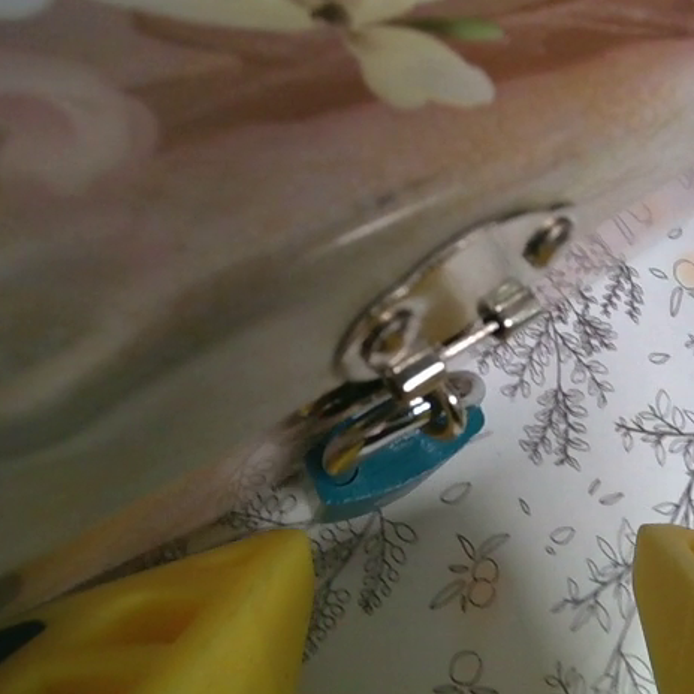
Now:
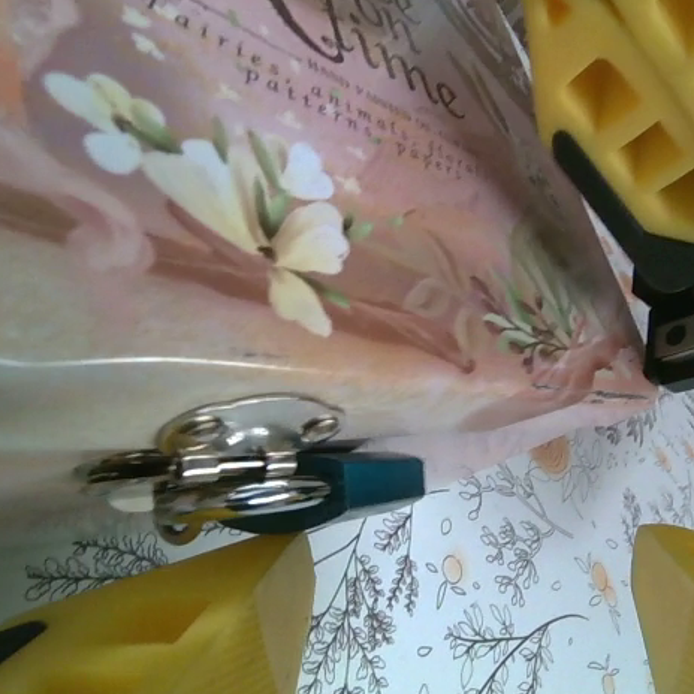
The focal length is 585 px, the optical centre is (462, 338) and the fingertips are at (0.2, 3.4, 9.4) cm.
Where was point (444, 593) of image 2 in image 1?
[680, 299]
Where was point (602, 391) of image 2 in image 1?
out of view
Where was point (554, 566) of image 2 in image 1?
out of view
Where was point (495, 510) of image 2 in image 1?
out of view
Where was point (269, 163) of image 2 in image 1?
out of view
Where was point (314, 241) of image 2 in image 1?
out of view
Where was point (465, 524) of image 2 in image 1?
out of view
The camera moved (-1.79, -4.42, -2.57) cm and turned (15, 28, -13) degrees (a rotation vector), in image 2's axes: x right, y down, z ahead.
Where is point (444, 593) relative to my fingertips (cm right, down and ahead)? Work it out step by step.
In image 1: (680, 299)
Lens distortion: small
Without the rotation = (680, 299) rotated by (-15, -28, 13) degrees = (372, 470)
Parallax in y = 470 - 593 = -123 px
Pixels from centre = 470 - 338 = 132 px
Depth = (focal length * move down - pixels from centre * move ahead) / parallax = (585 * (-4.42) - 132 * (-2.57)) / (-123) = (-2585.7 - (-339.24)) / (-123) = -2246.46 / (-123) = 18.3 cm
Right of the camera = (x - centre x) * depth / focal length = (444 - 462) * 18.3 / 585 = -0.6 cm
Down from the camera = (y - centre y) * depth / focal length = (593 - 338) * 18.3 / 585 = 8.0 cm
Offset = (right, down, depth) - fingertips = (-0.6, 8.0, 18.3) - (0.2, 3.4, 9.4) = (-0.8, 4.6, 8.9) cm
Between the fingers? no
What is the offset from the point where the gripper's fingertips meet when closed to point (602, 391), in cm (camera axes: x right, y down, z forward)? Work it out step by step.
In image 1: out of view, so can't triangulate
Depth ≈ 12.4 cm
Right of the camera = (x - centre x) * depth / focal length = (602 - 462) * 12.4 / 585 = 3.0 cm
Down from the camera = (y - centre y) * depth / focal length = (391 - 338) * 12.4 / 585 = 1.1 cm
Offset = (right, down, depth) - fingertips = (3.0, 1.1, 12.4) - (0.2, 3.4, 9.4) = (2.8, -2.3, 3.0) cm
Between the fingers? no
